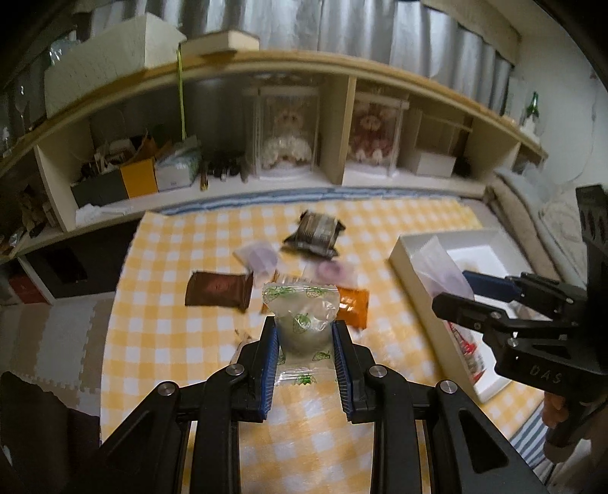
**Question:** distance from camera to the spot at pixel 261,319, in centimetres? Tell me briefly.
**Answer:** Depth: 28.0 cm.

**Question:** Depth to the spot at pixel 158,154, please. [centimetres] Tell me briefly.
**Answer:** Looks like 42.8 cm.

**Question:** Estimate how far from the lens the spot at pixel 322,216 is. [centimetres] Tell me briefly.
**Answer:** About 37.1 cm from the camera.

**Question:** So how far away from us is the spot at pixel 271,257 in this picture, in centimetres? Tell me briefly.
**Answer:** Looks like 33.9 cm.

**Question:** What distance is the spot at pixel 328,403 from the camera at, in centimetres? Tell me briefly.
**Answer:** It's roughly 22.3 cm from the lens.

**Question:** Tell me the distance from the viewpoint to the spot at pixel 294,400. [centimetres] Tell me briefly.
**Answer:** The depth is 22.2 cm.

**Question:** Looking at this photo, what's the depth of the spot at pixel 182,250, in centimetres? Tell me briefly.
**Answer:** Approximately 33.0 cm.

